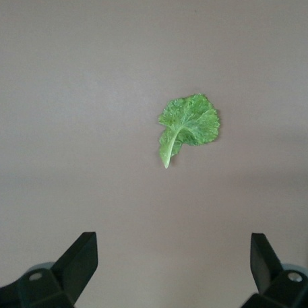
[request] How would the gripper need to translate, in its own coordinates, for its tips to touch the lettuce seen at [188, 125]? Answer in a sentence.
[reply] Head 0.2 inches right, 3.1 inches up and 16.0 inches forward.
